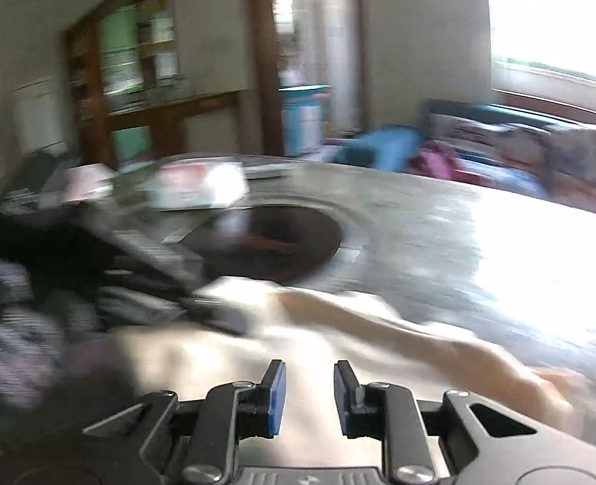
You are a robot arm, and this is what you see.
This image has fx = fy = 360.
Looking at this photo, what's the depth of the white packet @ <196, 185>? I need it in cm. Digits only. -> 52.1
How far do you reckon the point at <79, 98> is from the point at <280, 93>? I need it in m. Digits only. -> 3.103
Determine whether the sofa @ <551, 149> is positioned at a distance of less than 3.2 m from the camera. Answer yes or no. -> yes
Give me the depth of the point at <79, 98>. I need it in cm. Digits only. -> 384.1
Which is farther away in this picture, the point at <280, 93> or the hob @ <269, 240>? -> point at <280, 93>
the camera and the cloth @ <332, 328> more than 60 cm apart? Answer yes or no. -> no
